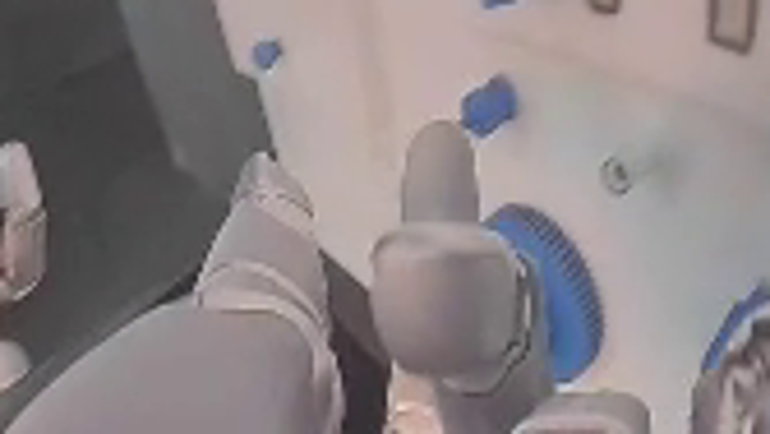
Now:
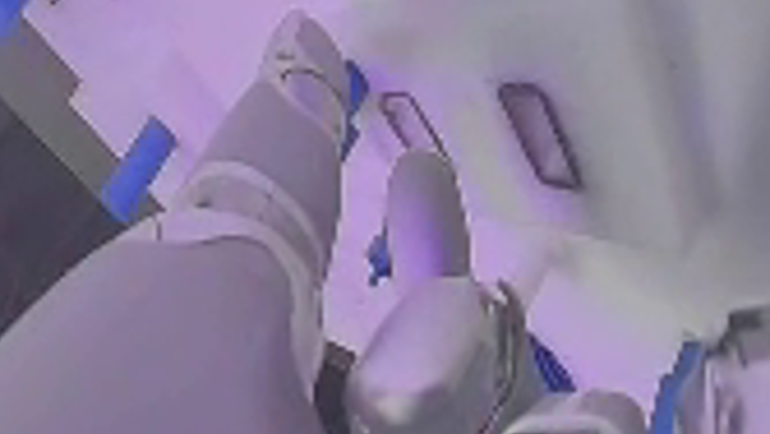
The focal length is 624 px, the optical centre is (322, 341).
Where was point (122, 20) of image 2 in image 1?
out of view
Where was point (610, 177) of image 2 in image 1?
out of view
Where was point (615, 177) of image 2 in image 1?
out of view
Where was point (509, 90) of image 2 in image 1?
out of view
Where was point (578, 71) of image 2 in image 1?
out of view
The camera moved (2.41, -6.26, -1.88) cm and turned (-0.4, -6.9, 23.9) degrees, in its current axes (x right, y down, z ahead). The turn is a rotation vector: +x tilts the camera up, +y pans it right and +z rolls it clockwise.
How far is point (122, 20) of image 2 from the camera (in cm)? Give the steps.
In image 1: out of view, so can't triangulate
Depth by eye ≈ 23.6 cm
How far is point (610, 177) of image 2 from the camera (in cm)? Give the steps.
In image 1: out of view, so can't triangulate
Depth by eye ≈ 11.2 cm
